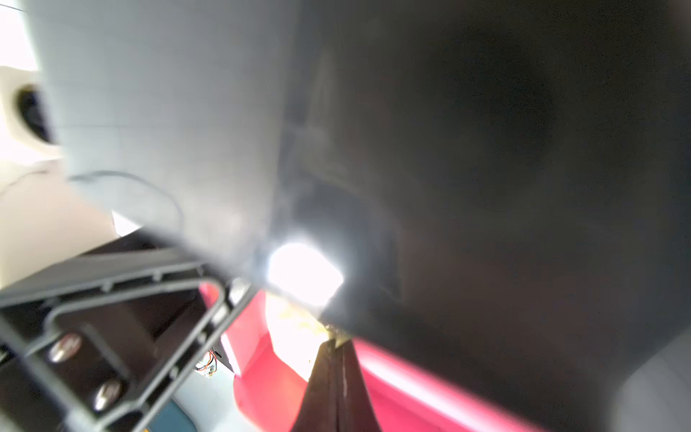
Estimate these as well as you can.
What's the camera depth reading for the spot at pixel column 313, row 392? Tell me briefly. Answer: 68mm from the camera.
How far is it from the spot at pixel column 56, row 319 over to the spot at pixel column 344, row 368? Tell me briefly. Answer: Best guess: 82mm.
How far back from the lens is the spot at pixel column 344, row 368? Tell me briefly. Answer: It's 78mm away.
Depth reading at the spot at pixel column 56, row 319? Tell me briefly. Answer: It's roughly 66mm from the lens.
